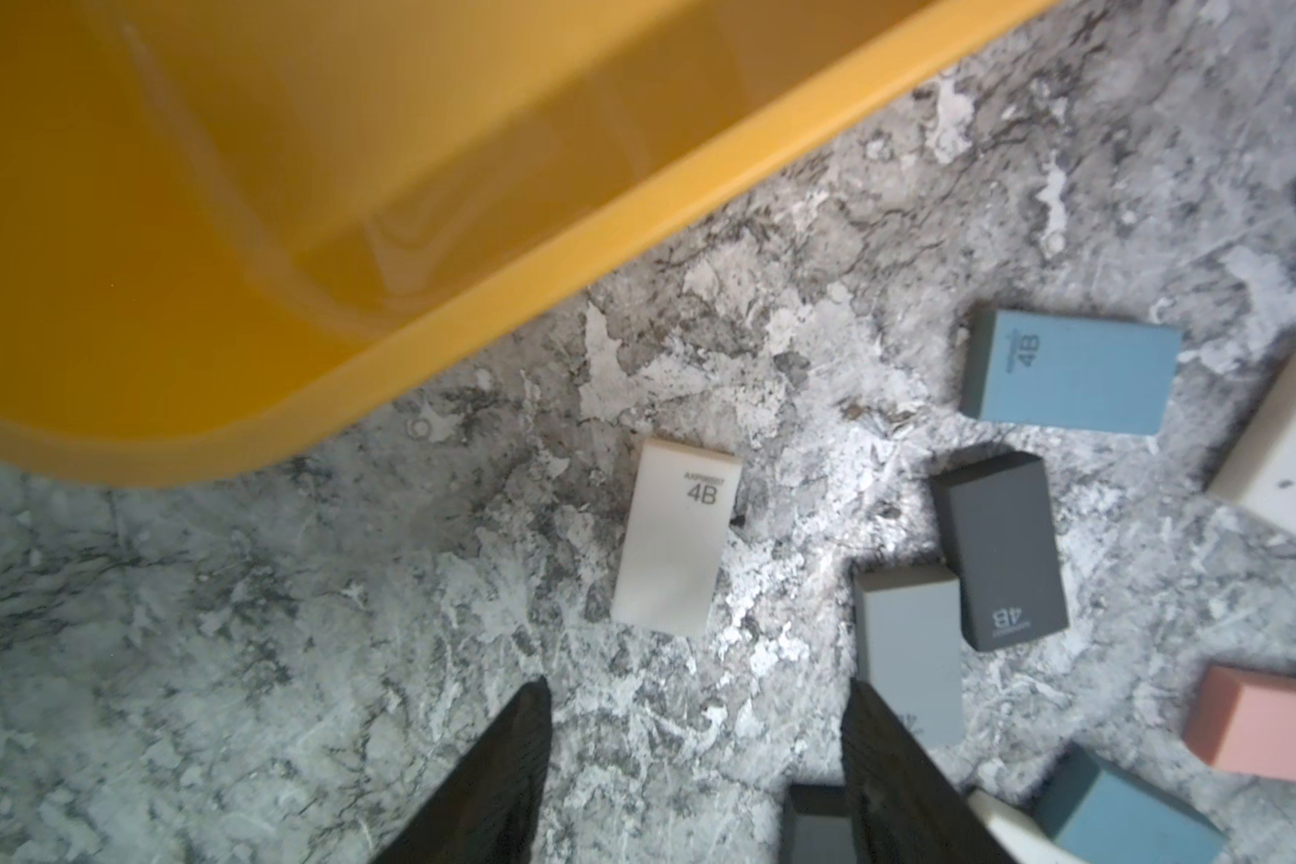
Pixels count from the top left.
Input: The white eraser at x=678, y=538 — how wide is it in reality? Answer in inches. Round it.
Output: 1 inch
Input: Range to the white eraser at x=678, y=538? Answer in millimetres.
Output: 123 millimetres
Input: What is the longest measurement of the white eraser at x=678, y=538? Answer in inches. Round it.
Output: 2 inches
